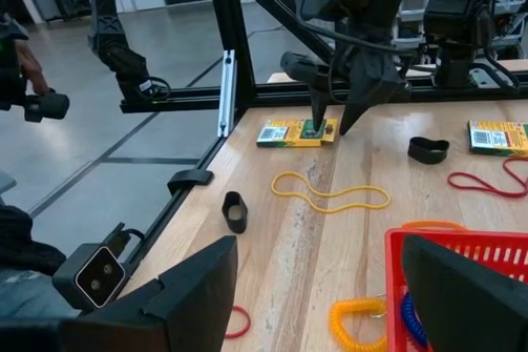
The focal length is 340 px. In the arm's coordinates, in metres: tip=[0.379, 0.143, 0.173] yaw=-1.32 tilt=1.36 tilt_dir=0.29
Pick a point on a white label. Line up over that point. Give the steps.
White label: at (271, 135)
Where the gripper would land: below the image
Gap right in the image ≈ -0.057 m
Gap up in the image ≈ 0.408 m
Image right, in the arm's axes = (cos(yaw), sin(yaw)) = (cos(-1.32), sin(-1.32)) = (0.248, -0.969)
Image up, in the arm's axes = (-sin(yaw), cos(yaw)) = (0.969, 0.248)
Move = gap right × image right + gap up × image up = -0.057 × (0.248, -0.969) + 0.408 × (0.969, 0.248) = (0.381, 0.156) m
Target = tip + move = (0.379, 0.143) + (0.381, 0.156) = (0.760, 0.299) m
Length of the move = √(0.381² + 0.156²) = 0.412 m
Already lined up (within 0.02 m)? 0.412 ≥ 0.02, so no
